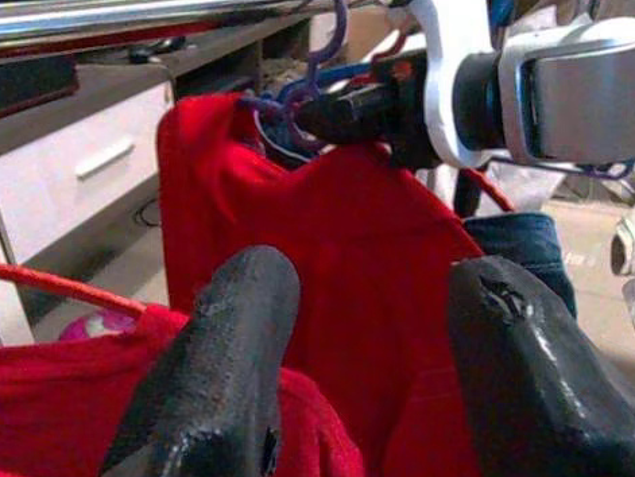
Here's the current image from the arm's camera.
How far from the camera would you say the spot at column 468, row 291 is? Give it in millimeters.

Estimated at 84mm.

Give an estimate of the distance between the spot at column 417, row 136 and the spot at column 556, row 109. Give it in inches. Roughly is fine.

About 3in, straight-line.

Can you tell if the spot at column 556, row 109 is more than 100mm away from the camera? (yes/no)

Yes.

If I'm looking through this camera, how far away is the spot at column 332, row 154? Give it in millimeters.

Depth: 318mm.

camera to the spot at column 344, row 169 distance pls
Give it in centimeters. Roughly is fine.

Roughly 32cm from the viewpoint.

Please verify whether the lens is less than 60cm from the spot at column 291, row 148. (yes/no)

Yes.

